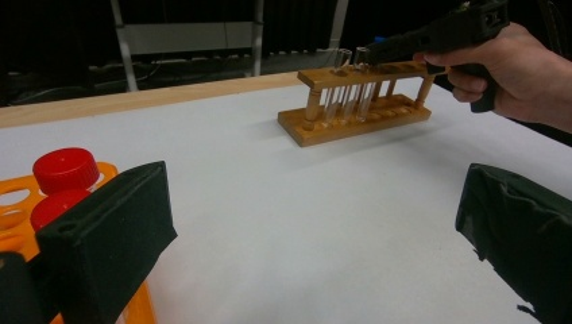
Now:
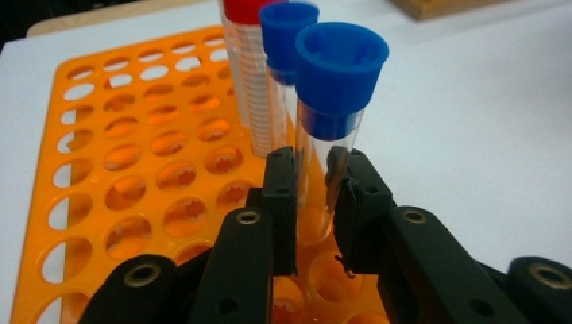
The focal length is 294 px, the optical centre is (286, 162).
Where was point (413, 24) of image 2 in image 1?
[298, 148]
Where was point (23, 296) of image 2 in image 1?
out of view
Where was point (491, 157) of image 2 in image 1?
[343, 288]
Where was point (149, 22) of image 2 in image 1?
[42, 132]
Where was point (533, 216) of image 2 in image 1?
out of view
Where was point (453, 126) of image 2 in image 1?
[316, 256]
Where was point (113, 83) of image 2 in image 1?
out of view
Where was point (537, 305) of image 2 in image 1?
on the gripper
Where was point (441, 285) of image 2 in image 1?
on the gripper
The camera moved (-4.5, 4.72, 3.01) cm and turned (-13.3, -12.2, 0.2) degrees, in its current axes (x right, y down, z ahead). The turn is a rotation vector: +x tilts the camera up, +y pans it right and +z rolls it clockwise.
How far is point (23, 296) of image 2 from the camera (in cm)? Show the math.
Match in image 1: out of view, so can't triangulate
Estimated depth: about 10.3 cm
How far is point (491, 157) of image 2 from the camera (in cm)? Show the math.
Match in image 1: (343, 288)
Lens distortion: small
Corrected for the turn = (343, 288) rotated by (13.3, 12.2, -0.2) degrees = (406, 218)
Shift in x = 406 - 491 = -85 px
Pixels from centre = 406 - 286 = 120 px
Depth = (focal length * move right - pixels from centre * move ahead) / shift = (294 * (-4.5) - 120 * 3.01) / (-85) = (-1323 - 361.2) / (-85) = -1684.2 / (-85) = 19.8 cm
